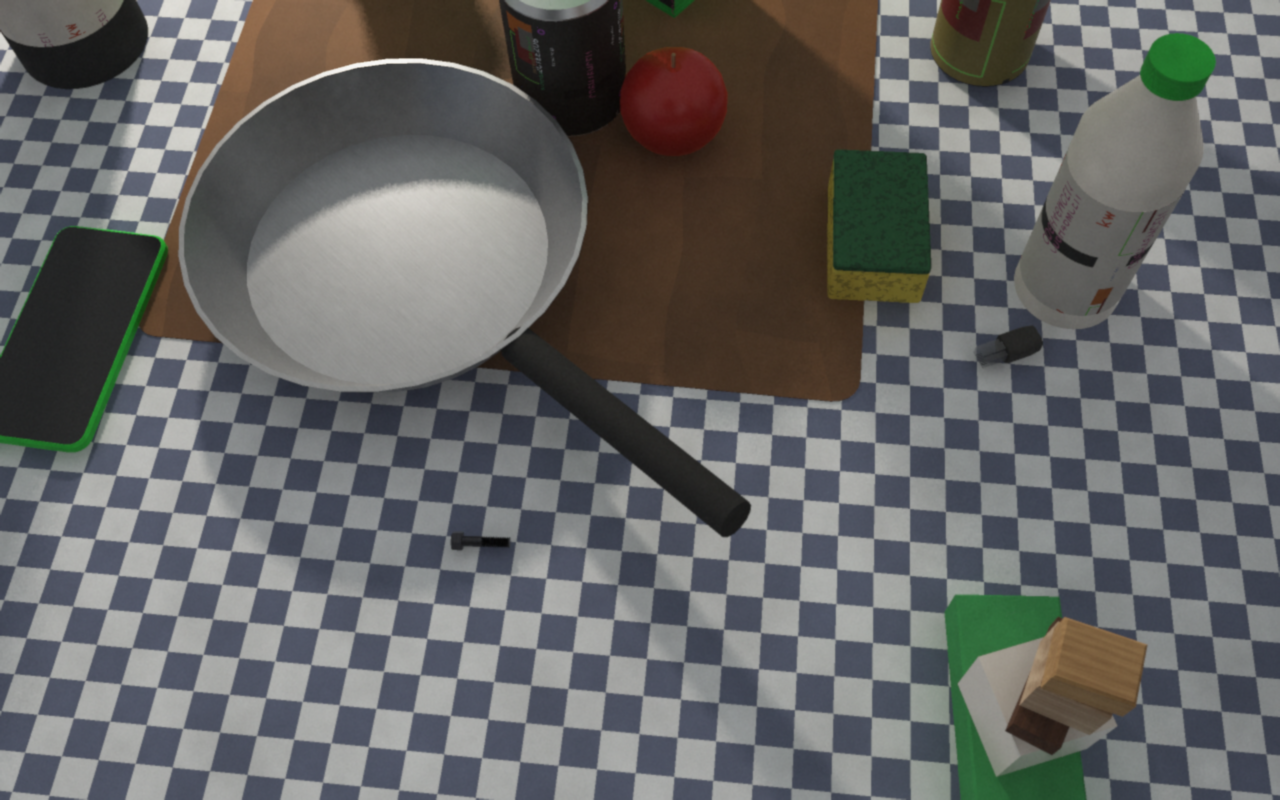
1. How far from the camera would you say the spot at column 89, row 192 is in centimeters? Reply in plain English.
The spot at column 89, row 192 sits about 79.1 cm away.
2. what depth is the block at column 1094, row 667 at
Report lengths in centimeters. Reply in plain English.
I'd estimate 48.7 cm.
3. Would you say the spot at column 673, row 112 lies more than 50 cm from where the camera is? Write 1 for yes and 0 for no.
1
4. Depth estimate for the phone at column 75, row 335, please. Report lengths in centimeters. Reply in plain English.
It's 72.9 cm away.
